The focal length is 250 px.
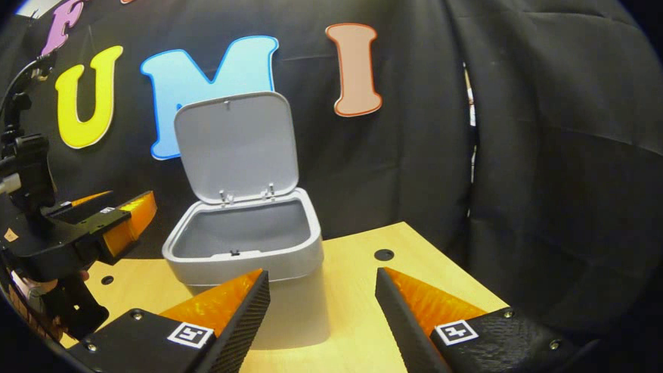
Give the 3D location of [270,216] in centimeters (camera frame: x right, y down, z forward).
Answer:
(-10.7, 6.0, 41.2)

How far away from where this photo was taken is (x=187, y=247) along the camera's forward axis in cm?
29.3

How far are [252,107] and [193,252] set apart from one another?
10.29 inches

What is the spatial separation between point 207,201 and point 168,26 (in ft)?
1.748

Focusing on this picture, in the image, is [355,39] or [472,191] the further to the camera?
[472,191]

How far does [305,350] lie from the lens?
0.333 meters

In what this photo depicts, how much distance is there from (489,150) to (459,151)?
103mm

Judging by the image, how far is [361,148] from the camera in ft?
2.106

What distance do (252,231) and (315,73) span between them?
435 mm

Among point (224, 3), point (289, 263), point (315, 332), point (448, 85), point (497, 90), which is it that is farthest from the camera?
point (448, 85)

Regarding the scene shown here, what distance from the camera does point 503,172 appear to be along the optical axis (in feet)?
1.804

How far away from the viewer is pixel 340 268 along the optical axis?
569 mm

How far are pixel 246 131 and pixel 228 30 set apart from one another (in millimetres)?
365

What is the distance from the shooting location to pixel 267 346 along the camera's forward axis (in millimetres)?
323

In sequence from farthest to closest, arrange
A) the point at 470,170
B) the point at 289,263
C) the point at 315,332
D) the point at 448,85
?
the point at 470,170 → the point at 448,85 → the point at 315,332 → the point at 289,263

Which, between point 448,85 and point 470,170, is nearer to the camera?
point 448,85

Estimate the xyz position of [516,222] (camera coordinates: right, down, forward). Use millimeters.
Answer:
(536, 127, 540)

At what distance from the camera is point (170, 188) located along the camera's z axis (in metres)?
0.514

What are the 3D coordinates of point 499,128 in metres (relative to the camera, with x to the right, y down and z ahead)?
(0.463, -0.170, 0.527)

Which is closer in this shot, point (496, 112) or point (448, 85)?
point (496, 112)

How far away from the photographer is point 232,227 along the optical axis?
1.331ft

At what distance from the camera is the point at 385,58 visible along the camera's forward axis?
1.860 feet

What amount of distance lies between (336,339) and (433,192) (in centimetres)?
55.4
